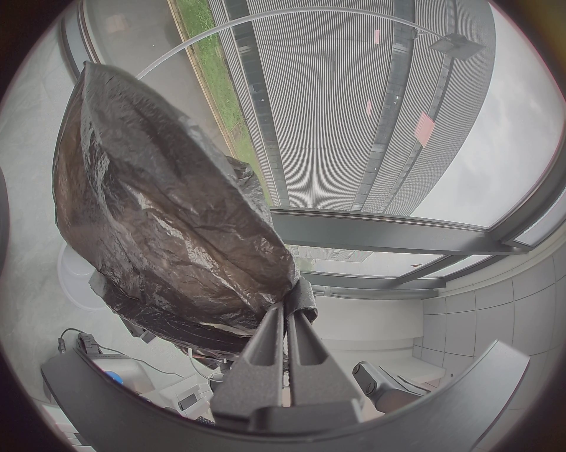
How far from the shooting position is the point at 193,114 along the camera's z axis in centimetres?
35.9

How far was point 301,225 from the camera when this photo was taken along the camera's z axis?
0.744 metres
